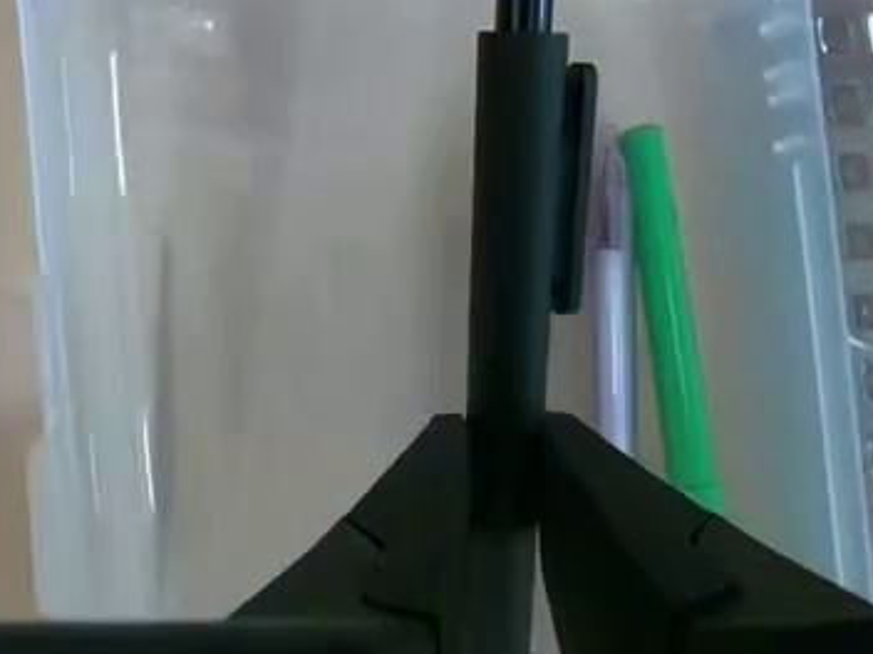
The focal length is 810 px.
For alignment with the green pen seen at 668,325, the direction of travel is right.
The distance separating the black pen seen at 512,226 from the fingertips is 0.032 meters.
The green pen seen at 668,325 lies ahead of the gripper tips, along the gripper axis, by 0.059 meters.
